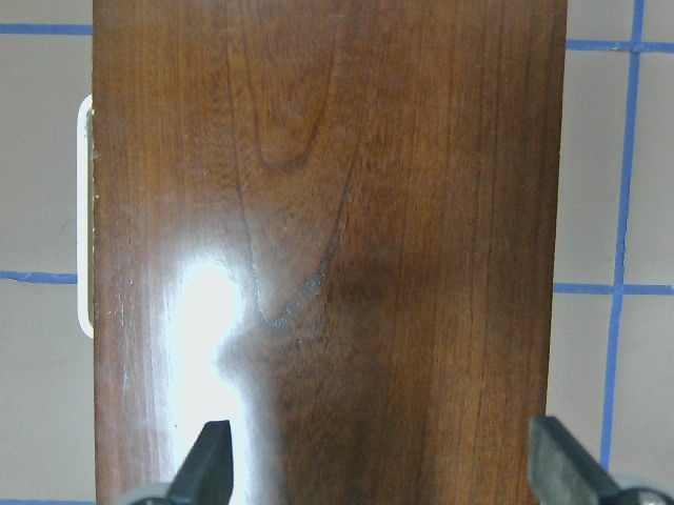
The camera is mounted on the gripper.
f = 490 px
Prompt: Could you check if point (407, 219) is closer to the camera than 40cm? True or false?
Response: true

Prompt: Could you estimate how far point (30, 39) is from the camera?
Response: around 47.0cm

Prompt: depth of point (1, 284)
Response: around 48.5cm

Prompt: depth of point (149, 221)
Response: around 27.0cm

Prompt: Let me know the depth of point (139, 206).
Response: around 26.9cm

